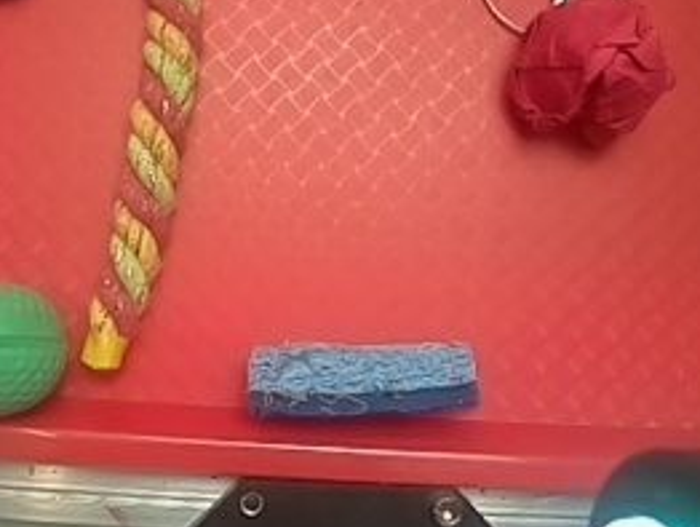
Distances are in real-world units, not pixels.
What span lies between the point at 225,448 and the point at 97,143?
10.8cm

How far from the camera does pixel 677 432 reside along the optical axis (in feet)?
0.992

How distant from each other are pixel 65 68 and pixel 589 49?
16.8cm

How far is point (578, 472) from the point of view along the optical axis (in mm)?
284

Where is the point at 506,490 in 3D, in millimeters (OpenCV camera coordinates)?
(50, 72, 292)

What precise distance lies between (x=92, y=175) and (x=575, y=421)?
0.178m

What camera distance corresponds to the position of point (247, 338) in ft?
0.944

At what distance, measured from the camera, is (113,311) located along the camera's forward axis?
10.82 inches

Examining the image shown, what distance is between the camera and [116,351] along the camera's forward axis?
27.5cm

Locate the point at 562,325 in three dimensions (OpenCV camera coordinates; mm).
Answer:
(69, 20, 300)

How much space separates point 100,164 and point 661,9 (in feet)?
0.646

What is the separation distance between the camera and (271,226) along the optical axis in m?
0.290

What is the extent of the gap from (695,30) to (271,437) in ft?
0.645

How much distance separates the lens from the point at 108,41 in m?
0.288

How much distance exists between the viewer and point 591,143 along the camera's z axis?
11.91 inches

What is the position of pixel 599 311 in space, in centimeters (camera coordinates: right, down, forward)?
(8.2, 1.6, 30.1)

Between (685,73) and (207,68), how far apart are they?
16.1 centimetres

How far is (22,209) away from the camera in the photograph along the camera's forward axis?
0.283 meters
